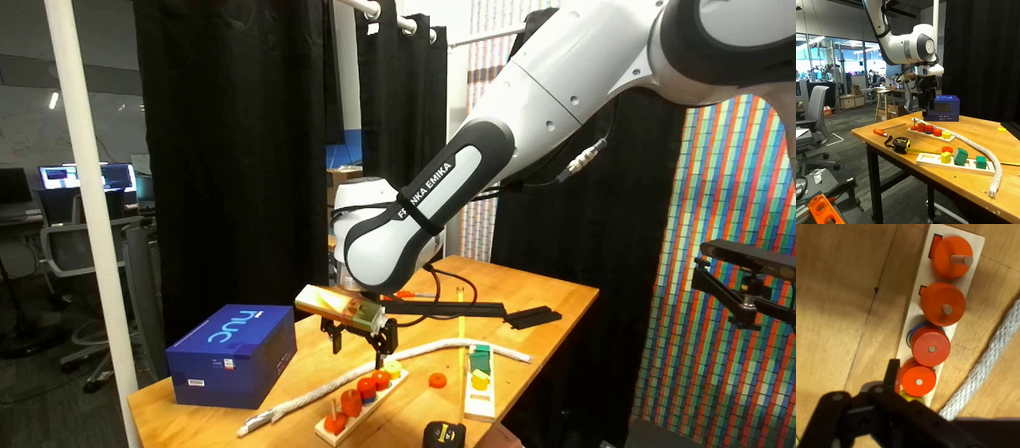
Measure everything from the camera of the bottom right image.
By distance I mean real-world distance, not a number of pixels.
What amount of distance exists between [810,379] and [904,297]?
0.139 meters

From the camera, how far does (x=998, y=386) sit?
0.279m

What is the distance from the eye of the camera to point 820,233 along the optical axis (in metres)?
0.206

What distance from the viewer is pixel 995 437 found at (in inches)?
3.32

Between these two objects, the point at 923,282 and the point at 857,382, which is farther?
the point at 857,382

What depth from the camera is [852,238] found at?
0.209 meters

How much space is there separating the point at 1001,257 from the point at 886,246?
112 mm

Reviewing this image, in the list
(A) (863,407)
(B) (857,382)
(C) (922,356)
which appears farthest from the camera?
(B) (857,382)

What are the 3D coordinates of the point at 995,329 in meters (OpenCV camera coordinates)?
(0.097, -0.007, 0.249)

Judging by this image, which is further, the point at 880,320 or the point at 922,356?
the point at 880,320

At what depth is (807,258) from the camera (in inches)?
8.38

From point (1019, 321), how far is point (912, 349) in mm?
117

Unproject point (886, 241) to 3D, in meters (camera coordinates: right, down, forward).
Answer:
(-0.019, -0.087, 0.211)

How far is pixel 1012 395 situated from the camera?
0.285m

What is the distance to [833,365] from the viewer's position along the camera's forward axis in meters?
0.255

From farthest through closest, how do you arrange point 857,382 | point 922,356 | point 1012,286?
point 857,382, point 1012,286, point 922,356

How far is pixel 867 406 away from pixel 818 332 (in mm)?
151

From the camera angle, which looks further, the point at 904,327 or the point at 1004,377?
the point at 1004,377

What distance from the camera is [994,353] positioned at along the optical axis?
0.246 metres

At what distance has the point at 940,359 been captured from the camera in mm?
213

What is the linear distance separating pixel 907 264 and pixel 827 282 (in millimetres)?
77

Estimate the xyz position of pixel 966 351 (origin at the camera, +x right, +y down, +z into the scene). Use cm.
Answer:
(6.7, 1.8, 25.8)

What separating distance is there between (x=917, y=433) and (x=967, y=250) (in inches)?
6.61
